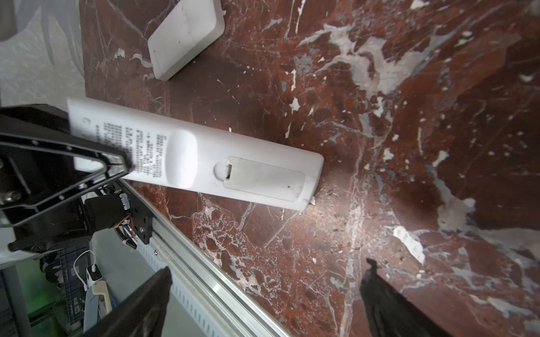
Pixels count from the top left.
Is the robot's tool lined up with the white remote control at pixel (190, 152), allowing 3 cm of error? No.
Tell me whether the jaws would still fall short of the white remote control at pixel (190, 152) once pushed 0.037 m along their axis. Yes.
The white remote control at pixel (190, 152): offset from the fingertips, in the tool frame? Left: 5.0 cm, up: 3.7 cm and forward: 6.4 cm.
